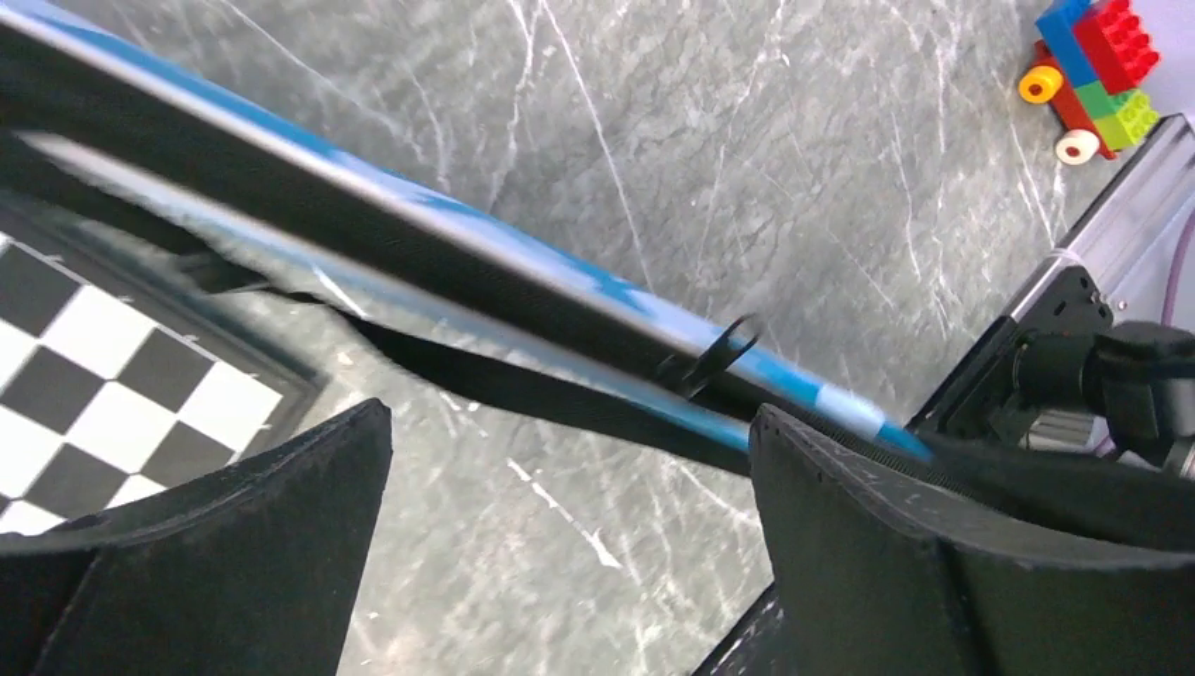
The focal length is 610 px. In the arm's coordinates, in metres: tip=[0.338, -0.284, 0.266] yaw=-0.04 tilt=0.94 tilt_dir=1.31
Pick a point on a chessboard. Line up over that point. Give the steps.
Chessboard: pixel (147, 397)
Going straight down, the gripper lands at: (475, 376)
Error right in the picture ≈ -0.172 m
Error up in the picture ≈ -0.011 m
Picture right, in the arm's axes = (cos(yaw), sin(yaw)) = (cos(-0.04), sin(-0.04)) = (0.999, -0.040)
Picture up, in the arm's axes = (-sin(yaw), cos(yaw)) = (0.040, 0.999)
Move = error right × picture right + error up × picture up = -0.172 × (0.999, -0.040) + (-0.011) × (0.040, 0.999) = (-0.172, -0.004) m
Target = tip + move = (0.338, -0.284) + (-0.172, -0.004) = (0.166, -0.288) m
Length of the move = √((-0.172)² + (-0.004)²) = 0.172 m
Already lined up (within 0.02 m)? 0.172 ≥ 0.02, so no
